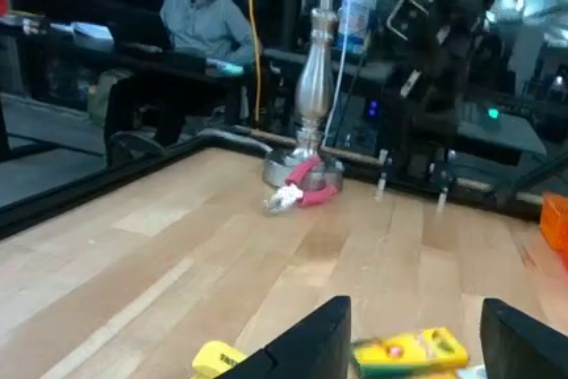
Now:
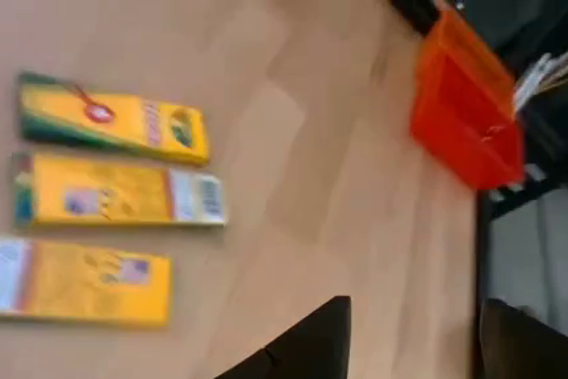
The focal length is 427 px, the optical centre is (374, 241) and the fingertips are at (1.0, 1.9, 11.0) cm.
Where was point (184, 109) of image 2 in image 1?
[436, 330]
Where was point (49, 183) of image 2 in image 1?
out of view
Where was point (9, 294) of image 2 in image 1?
out of view
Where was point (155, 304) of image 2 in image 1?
out of view
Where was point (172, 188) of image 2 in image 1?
out of view
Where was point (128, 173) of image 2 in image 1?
out of view
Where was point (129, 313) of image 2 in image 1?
out of view
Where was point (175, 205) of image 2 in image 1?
out of view
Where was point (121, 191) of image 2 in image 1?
out of view
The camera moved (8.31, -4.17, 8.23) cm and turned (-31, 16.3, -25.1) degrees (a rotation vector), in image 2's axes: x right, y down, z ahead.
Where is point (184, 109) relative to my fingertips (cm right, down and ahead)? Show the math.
Match in image 1: (436, 330)
Lens distortion: small
With the camera's turn undone = (436, 330) rotated by (31, -16.3, 25.1) degrees = (322, 89)
Disparity in x = 322 - 184 = 138 px
Pixels from centre = 322 - 374 = -52 px
Depth = (focal length × move right - pixels from centre × move ahead) / disparity = (427 × 8.31 - (-52) × 8.23) / 138 = (3548.37 - (-427.96)) / 138 = 3976.33 / 138 = 28.8 cm
Right of the camera = (x - centre x) × depth / focal length = (184 - 374) × 28.8 / 427 = -12.8 cm
Down from the camera = (y - centre y) × depth / focal length = (109 - 241) × 28.8 / 427 = -8.9 cm
From the fingertips = (right, down, depth) - fingertips = (-12.8, -8.9, 28.8) - (1.0, 1.9, 11.0) = (-13.8, -10.8, 17.8) cm
If I closed now, would that point be between the fingertips? no
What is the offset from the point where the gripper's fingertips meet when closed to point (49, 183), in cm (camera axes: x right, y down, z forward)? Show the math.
Match in image 1: out of view, so can't triangulate
Depth ≈ 21.1 cm
Right of the camera ≈ -16.3 cm
Down from the camera ≈ -2.9 cm
From the fingertips = (right, down, depth) - fingertips = (-16.3, -2.9, 21.1) - (1.0, 1.9, 11.0) = (-17.3, -4.8, 10.1) cm
If I closed now, would that point be between the fingertips? no
